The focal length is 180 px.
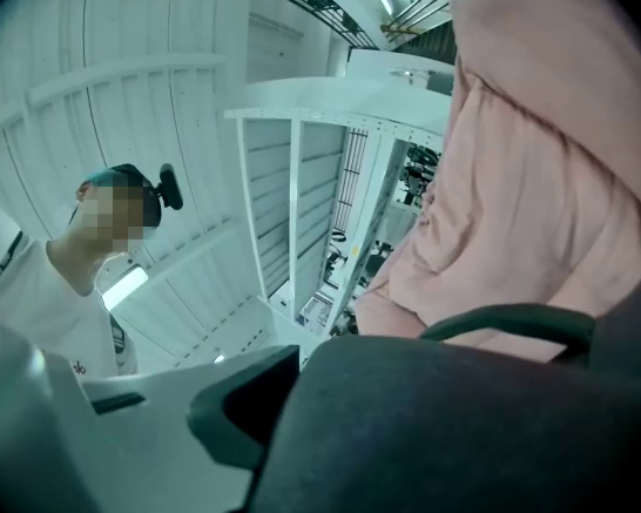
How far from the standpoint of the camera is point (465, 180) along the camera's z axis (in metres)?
0.177

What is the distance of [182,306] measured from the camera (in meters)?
2.125

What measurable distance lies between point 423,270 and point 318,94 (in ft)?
4.232

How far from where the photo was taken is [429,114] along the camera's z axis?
719mm

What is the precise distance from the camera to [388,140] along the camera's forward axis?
0.572 m

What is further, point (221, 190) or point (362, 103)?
point (221, 190)

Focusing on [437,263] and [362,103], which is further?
[362,103]

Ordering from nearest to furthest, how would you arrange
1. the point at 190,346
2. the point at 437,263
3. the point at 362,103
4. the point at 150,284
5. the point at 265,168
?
the point at 437,263, the point at 362,103, the point at 265,168, the point at 150,284, the point at 190,346

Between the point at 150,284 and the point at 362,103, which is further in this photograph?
the point at 150,284

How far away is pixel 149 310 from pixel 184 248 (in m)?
0.959

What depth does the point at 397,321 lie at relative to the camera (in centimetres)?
34.8

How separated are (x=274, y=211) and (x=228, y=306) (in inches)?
99.31

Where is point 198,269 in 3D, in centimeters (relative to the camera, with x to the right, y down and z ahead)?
(-171.8, 18.4, 219.3)

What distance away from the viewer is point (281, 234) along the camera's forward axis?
1.784 m

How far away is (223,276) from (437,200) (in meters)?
3.068

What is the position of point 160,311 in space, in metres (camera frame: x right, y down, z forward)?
(-2.129, 0.742, 1.795)

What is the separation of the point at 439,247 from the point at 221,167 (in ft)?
7.790

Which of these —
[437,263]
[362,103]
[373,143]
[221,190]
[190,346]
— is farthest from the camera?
[190,346]

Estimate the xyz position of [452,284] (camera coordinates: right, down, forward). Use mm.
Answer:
(195, 41, 228)

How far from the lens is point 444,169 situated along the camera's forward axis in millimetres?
212

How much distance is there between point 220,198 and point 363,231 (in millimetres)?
2017

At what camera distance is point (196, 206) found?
1794mm

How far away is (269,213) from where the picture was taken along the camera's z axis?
4.839 ft
